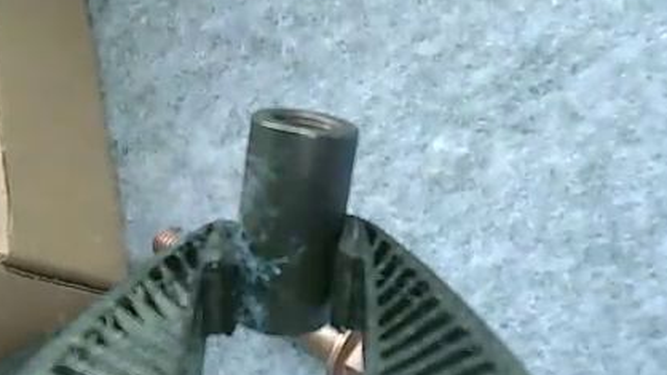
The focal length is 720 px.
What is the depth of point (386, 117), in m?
0.189
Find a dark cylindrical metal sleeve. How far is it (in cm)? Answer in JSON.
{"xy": [299, 166], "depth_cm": 10.7}
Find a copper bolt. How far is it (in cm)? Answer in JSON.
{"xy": [337, 348], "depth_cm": 15.6}
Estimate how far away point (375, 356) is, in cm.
9.2
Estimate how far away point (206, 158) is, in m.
0.206
